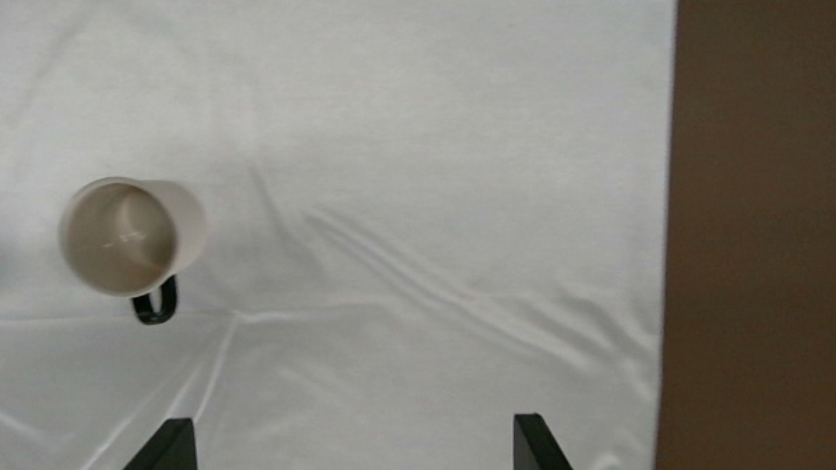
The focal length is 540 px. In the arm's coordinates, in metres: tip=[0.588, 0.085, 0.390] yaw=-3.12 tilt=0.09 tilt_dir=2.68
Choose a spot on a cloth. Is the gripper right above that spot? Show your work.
Cloth: at (431, 127)
Where the gripper would land: (348, 241)
Offset right in the image ≈ 0.072 m
Offset up in the image ≈ 0.095 m
Image right, in the arm's axes = (cos(yaw), sin(yaw)) = (cos(-3.12), sin(-3.12)) = (-1.000, -0.022)
Image up, in the arm's axes = (-sin(yaw), cos(yaw)) = (0.022, -1.000)
Move = offset right × image right + offset up × image up = 0.072 × (-1.000, -0.022) + 0.095 × (0.022, -1.000) = (-0.070, -0.097) m
Target = tip + move = (0.588, 0.085) + (-0.070, -0.097) = (0.518, -0.012) m
Length of the move = √((-0.070)² + (-0.097)²) = 0.120 m
Lined up (within 0.02 m)? 0.120 ≥ 0.02, so no
